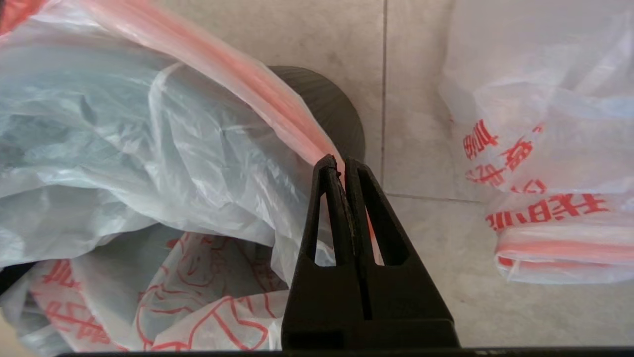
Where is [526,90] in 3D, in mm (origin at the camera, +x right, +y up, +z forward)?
(135, 58, 203)

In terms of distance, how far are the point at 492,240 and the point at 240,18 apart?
0.40m

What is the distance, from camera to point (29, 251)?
198mm

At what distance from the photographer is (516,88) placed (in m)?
0.21

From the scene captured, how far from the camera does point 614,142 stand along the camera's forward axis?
0.18 m

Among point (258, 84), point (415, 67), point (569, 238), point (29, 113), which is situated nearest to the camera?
point (258, 84)

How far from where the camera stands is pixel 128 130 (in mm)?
173

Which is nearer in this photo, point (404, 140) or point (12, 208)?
point (12, 208)

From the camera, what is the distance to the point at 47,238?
20.2 centimetres

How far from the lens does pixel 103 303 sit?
0.21 meters

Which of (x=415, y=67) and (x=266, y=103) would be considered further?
(x=415, y=67)

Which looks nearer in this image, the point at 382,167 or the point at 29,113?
the point at 29,113

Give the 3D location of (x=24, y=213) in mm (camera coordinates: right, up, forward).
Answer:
(-181, -21, 194)

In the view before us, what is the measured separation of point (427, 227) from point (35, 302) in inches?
15.01

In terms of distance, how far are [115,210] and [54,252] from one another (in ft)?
0.15

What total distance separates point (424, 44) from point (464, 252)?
249 mm

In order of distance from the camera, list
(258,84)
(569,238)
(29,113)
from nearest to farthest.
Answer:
(258,84)
(29,113)
(569,238)

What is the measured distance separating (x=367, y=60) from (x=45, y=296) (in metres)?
0.35

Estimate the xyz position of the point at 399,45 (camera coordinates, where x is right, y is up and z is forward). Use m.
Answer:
(0.085, 0.140, 0.330)

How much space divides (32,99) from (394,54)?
0.984ft

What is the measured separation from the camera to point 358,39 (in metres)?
0.34

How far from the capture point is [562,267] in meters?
0.21

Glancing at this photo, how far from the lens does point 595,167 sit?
19.0cm
